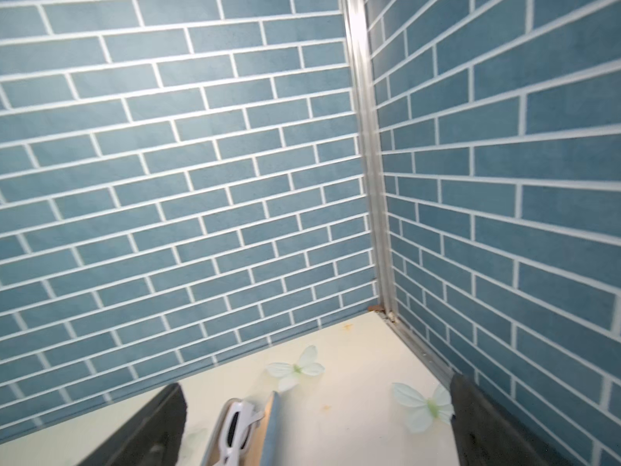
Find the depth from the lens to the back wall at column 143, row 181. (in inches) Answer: 19.4in
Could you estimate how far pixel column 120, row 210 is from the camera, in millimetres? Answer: 495mm
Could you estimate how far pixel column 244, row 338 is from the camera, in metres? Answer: 0.605m
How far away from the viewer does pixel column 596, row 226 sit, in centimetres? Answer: 22.8cm
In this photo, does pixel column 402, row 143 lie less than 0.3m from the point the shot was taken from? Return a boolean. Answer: False
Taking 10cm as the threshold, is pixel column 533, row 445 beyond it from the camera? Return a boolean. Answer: False
